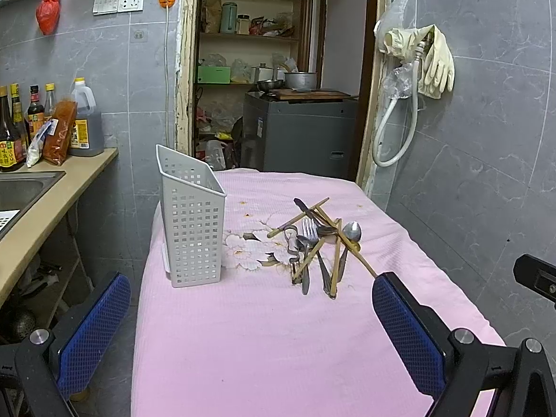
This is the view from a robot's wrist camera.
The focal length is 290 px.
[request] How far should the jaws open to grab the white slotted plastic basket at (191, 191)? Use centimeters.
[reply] about 7.3 cm
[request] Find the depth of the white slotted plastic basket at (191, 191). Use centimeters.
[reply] about 32.0 cm
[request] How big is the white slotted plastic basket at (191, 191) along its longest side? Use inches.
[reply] about 7.2 in
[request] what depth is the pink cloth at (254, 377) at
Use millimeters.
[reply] about 257 mm
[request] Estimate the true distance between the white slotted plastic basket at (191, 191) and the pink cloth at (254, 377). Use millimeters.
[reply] about 214 mm
